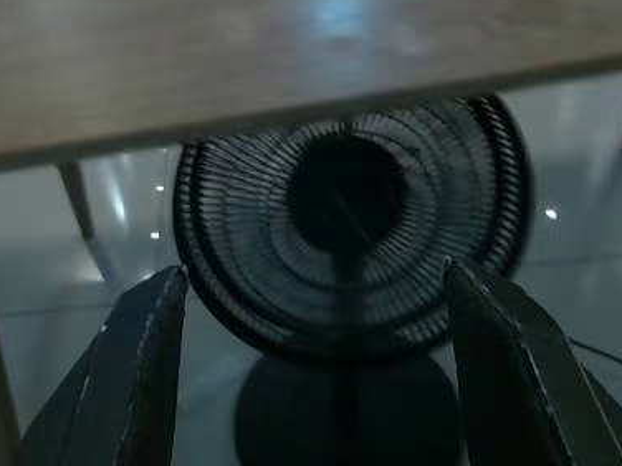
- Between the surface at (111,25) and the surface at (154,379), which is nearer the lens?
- the surface at (154,379)
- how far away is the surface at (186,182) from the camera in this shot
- around 61.5 cm
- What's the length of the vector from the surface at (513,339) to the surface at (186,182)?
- around 55.1 cm
